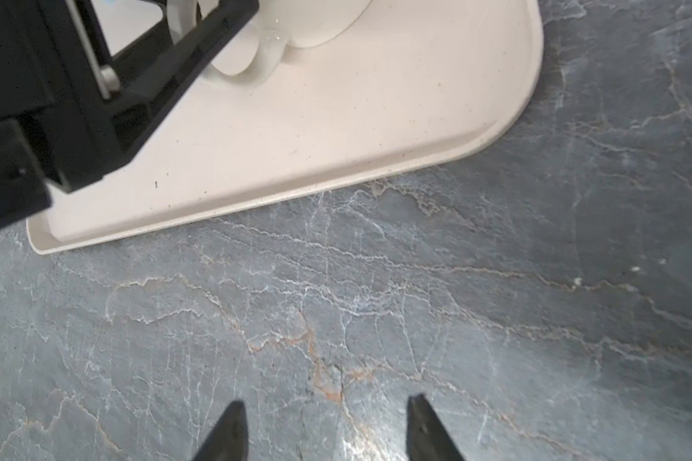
Operator: Which vertical direction in image space decreases the gripper's distance from the tray @ (383,103)?
Robot: up
Operator: which way sideways does the tray @ (383,103) need to go in the picture to line up with the gripper?
Robot: left
